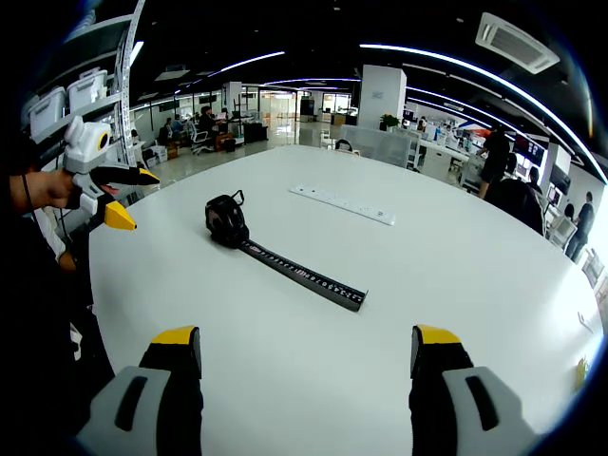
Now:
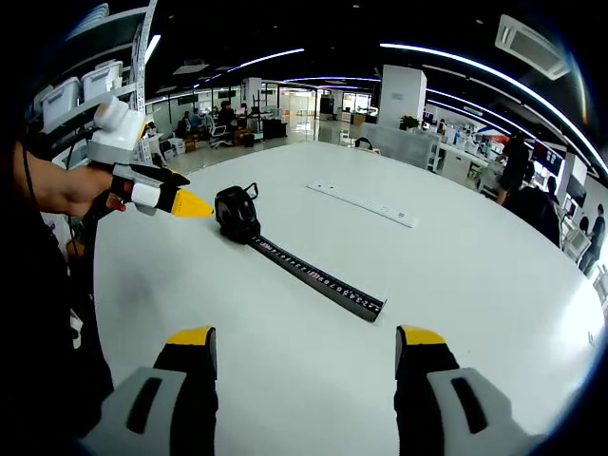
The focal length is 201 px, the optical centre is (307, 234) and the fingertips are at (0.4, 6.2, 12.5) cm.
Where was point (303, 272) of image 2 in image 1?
[291, 270]
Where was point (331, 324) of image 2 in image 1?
[318, 316]
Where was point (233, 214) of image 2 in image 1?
[223, 221]
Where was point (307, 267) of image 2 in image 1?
[294, 266]
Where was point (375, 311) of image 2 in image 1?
[358, 302]
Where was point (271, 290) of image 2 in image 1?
[262, 289]
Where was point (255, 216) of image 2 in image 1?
[243, 222]
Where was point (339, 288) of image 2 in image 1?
[324, 283]
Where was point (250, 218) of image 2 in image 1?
[239, 225]
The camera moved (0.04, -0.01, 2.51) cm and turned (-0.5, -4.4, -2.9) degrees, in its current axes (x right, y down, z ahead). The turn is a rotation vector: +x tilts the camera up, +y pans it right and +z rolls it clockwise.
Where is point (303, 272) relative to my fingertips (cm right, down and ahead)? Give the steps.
Match in image 1: (291, 270)
Lens distortion: small
Without the rotation = (291, 270) rotated by (0.5, 4.4, 2.9) degrees = (305, 268)
Shift in y = 268 - 272 = -4 px, too small to triangulate
Depth by eye ~ 27.7 cm
Right of the camera = (x - centre x) * depth / focal length = (303 - 307) * 27.7 / 201 = -0.6 cm
Down from the camera = (y - centre y) * depth / focal length = (272 - 234) * 27.7 / 201 = 5.2 cm
From the fingertips = (right, down, depth) - fingertips = (-0.6, 5.2, 27.7) - (0.4, 6.2, 12.5) = (-1.0, -1.0, 15.2) cm
Would closing now pinch that exact spot? no
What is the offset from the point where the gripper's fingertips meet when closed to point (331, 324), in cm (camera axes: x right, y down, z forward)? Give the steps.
Match in image 1: (318, 316)
Lens distortion: small
Without the rotation = (318, 316) rotated by (0.5, 4.4, 2.9) degrees = (329, 315)
Shift in y = 315 - 324 = -9 px, too small to triangulate
Depth by eye ~ 22.1 cm
Right of the camera ~ 2.8 cm
Down from the camera ~ 10.7 cm
From the fingertips = (right, down, depth) - fingertips = (2.8, 10.7, 22.1) - (0.4, 6.2, 12.5) = (2.4, 4.5, 9.6) cm
Would closing now pinch that exact spot? no
